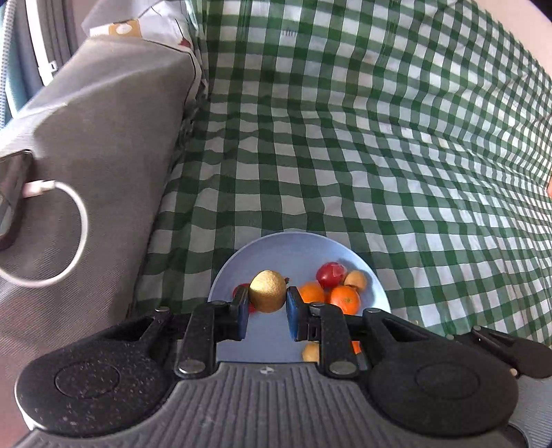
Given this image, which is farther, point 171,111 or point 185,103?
point 185,103

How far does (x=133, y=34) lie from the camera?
11.46 inches

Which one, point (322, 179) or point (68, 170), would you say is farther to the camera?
point (322, 179)

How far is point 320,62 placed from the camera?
42.1cm

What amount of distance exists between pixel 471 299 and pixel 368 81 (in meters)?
0.458

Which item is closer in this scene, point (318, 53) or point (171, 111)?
point (171, 111)

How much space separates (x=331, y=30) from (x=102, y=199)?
1.578ft

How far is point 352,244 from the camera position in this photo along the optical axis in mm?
319

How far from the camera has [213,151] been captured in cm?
36.2

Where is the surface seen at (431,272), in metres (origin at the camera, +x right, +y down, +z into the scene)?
(0.234, 0.061, 0.312)

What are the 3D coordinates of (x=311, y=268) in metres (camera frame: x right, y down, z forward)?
(0.047, 0.043, 0.278)

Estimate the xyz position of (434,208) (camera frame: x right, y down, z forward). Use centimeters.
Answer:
(28.9, -3.6, 38.1)

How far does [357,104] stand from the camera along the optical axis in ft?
1.574

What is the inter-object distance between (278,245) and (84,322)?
0.202 m

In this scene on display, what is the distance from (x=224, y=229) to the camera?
293 mm

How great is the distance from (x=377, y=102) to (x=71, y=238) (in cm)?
57.8

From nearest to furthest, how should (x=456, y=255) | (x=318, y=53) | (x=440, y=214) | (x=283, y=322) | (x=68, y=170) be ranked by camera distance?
1. (x=68, y=170)
2. (x=283, y=322)
3. (x=456, y=255)
4. (x=440, y=214)
5. (x=318, y=53)

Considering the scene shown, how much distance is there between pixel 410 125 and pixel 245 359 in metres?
0.577

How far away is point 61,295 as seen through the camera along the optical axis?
0.115 metres

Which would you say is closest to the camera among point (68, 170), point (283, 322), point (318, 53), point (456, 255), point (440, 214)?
point (68, 170)

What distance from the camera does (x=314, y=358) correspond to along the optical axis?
21.0 centimetres

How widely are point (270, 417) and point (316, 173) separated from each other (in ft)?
1.184

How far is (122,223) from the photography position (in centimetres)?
19.0
